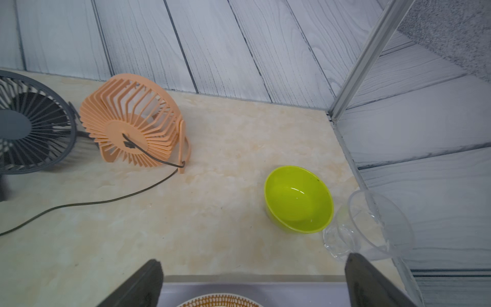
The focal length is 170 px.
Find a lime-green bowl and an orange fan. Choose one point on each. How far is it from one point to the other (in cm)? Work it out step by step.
Lime-green bowl: at (297, 195), depth: about 31.6 cm
Orange fan: at (130, 108), depth: about 26.9 cm
Offset across the image: about 30.8 cm
Depth offset = 31.6 - 26.9 = 4.7 cm
Distance = sqrt(offset across the image^2 + depth offset^2) = sqrt(30.8^2 + 4.7^2) = 31.2 cm
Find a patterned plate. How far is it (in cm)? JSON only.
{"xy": [227, 297], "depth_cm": 20.6}
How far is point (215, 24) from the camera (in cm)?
39.4
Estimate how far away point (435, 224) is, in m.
0.289
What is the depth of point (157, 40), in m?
0.415
